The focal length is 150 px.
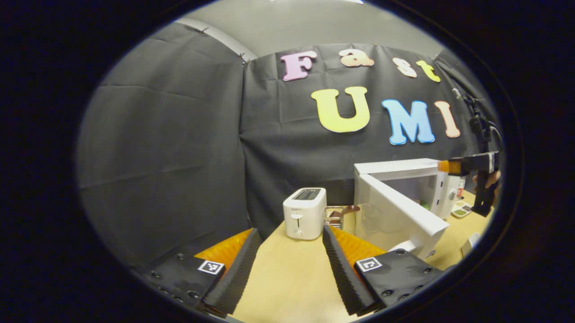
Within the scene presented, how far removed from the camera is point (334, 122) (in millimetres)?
766

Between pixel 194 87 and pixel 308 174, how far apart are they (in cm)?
88.3

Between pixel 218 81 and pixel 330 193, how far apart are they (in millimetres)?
1085

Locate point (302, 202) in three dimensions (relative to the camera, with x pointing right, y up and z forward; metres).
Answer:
(0.051, -0.153, 0.470)

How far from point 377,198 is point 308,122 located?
65.6 centimetres

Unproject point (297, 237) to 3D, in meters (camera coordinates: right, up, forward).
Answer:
(0.037, -0.310, 0.469)

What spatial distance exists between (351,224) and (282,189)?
49.5 cm

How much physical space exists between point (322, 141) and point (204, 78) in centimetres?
85.9

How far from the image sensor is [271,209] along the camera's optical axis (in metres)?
0.936

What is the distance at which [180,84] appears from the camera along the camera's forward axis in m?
0.482

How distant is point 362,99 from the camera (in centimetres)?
70.5

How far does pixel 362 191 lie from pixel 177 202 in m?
0.731

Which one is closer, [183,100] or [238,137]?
[183,100]

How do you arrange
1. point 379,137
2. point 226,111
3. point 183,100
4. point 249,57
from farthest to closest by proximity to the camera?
point 249,57, point 226,111, point 379,137, point 183,100

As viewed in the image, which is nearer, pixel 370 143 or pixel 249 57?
pixel 370 143

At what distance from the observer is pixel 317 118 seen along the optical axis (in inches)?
31.37

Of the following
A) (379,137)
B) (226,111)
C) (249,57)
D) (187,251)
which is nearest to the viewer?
(187,251)

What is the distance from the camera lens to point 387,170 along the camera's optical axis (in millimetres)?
398

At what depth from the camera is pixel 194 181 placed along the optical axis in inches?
22.66

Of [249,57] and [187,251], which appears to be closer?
[187,251]

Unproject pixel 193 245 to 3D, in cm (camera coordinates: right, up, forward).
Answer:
(-45.2, -45.0, 47.1)

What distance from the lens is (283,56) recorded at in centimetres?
91.4

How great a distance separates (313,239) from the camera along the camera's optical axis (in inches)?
18.67
